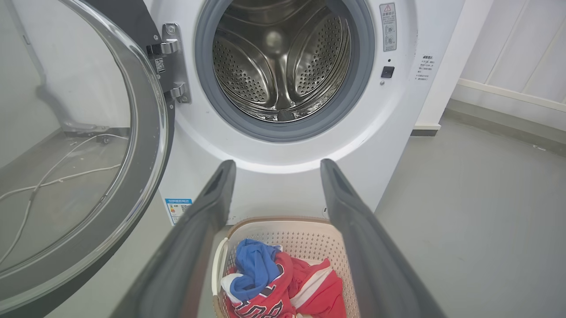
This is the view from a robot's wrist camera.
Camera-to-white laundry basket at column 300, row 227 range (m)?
0.541
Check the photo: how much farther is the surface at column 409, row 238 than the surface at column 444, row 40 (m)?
0.288
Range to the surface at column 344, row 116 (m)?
0.489
